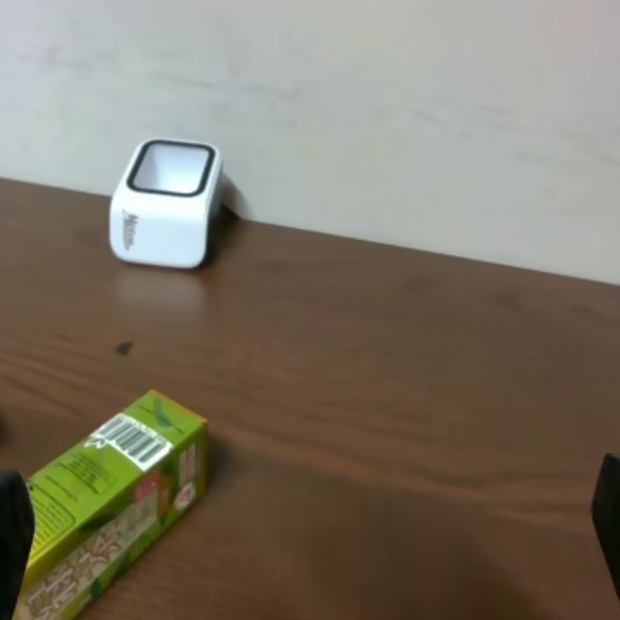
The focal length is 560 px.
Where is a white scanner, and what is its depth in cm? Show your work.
Position in the image: (166, 192)
Endpoints: (113, 197), (216, 208)
Size in the image = √((216 - 113)² + (208 - 197)²) = 104 px
Physical size ≈ 8.8 cm
Depth = focal length · physical size / size in the image = 560 · 8.8 / 104 = 47.4 cm
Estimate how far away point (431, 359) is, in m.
0.422
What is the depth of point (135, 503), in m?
0.234
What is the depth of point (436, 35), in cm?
48.7
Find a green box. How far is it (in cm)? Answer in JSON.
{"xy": [117, 489], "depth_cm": 22.1}
